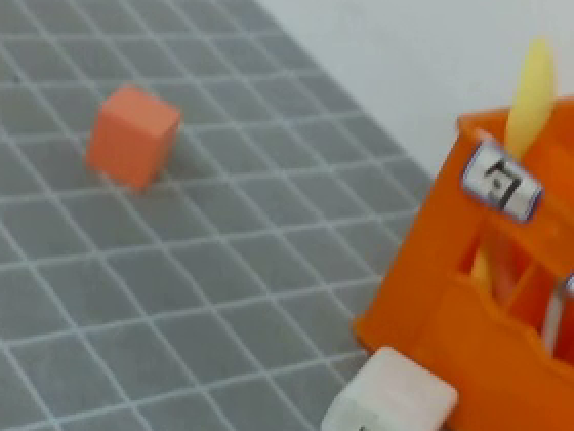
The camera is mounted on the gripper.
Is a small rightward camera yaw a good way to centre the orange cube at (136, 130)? no
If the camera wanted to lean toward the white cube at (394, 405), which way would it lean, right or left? right
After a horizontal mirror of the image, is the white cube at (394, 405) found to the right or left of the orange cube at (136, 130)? left
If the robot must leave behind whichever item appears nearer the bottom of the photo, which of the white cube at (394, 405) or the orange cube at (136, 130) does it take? the orange cube
